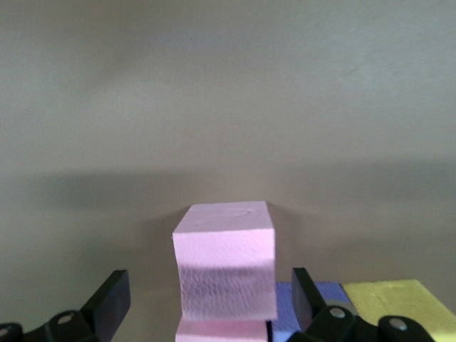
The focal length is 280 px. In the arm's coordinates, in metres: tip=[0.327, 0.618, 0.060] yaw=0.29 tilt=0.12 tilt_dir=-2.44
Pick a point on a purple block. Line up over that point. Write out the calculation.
Purple block: at (281, 295)
Where the gripper would land: (213, 267)
Offset right in the image ~ 0.046 m
Offset up in the image ~ -0.042 m
Image right, in the arm's axes = (cos(yaw), sin(yaw)) = (cos(0.29), sin(0.29)) = (0.958, 0.286)
Image up, in the arm's axes = (-sin(yaw), cos(yaw)) = (-0.286, 0.958)
Move = offset right * image right + offset up * image up = 0.046 * (0.958, 0.286) + (-0.042) * (-0.286, 0.958) = (0.056, -0.027) m
Target = tip + move = (0.327, 0.618) + (0.056, -0.027) = (0.383, 0.591) m
Length of the move = sqrt(0.056**2 + (-0.027)**2) = 0.062 m
Lined up before moving (within 0.02 m)? 0.062 >= 0.02, so no
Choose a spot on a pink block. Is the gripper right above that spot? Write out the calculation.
Pink block: at (224, 268)
Where the gripper would land: (213, 267)
Offset right in the image ~ 0.007 m
Offset up in the image ~ 0.000 m
Image right, in the arm's axes = (cos(yaw), sin(yaw)) = (cos(0.29), sin(0.29)) = (0.958, 0.286)
Image up, in the arm's axes = (-sin(yaw), cos(yaw)) = (-0.286, 0.958)
Move = offset right * image right + offset up * image up = 0.007 * (0.958, 0.286) + 0.000 * (-0.286, 0.958) = (0.007, 0.002) m
Target = tip + move = (0.327, 0.618) + (0.007, 0.002) = (0.334, 0.620) m
Length of the move = sqrt(0.007**2 + 0.002**2) = 0.007 m
Lined up (within 0.02 m)? 0.007 < 0.02, so yes
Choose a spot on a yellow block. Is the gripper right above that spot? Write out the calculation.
Yellow block: at (398, 303)
Where the gripper would land: (213, 267)
Offset right in the image ~ 0.129 m
Offset up in the image ~ -0.042 m
Image right, in the arm's axes = (cos(yaw), sin(yaw)) = (cos(0.29), sin(0.29)) = (0.958, 0.286)
Image up, in the arm's axes = (-sin(yaw), cos(yaw)) = (-0.286, 0.958)
Move = offset right * image right + offset up * image up = 0.129 * (0.958, 0.286) + (-0.042) * (-0.286, 0.958) = (0.136, -0.003) m
Target = tip + move = (0.327, 0.618) + (0.136, -0.003) = (0.463, 0.615) m
Length of the move = sqrt(0.136**2 + (-0.003)**2) = 0.136 m
Lined up (within 0.02 m)? 0.136 >= 0.02, so no
